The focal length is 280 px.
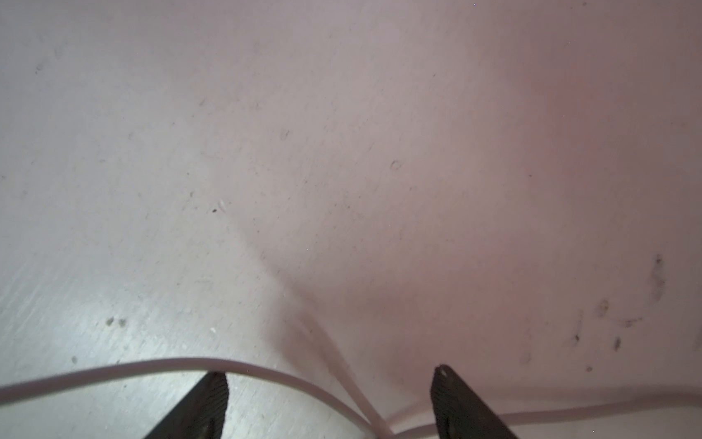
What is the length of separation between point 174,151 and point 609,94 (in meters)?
0.188

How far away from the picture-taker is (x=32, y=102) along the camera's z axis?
4.52 inches

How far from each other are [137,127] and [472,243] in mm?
153

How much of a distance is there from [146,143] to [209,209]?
0.040 metres

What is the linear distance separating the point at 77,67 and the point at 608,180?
0.772 feet

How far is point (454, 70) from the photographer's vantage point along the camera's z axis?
124 millimetres

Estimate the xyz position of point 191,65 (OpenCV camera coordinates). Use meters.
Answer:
(-0.071, -0.064, 0.119)

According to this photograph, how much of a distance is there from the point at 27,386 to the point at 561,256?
0.237 m

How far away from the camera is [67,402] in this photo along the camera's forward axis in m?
0.111

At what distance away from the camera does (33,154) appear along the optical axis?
0.114 metres

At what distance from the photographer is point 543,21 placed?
126 mm

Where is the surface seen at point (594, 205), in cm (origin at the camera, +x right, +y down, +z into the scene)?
(10.1, -0.5, 12.4)

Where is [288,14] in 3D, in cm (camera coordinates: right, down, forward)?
(-2.8, -8.4, 12.1)

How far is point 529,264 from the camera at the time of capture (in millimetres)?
122

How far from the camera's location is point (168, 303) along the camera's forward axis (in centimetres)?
11.5

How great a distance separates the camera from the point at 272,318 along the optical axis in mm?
117

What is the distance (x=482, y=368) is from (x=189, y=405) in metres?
0.110

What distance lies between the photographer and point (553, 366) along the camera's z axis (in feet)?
0.397
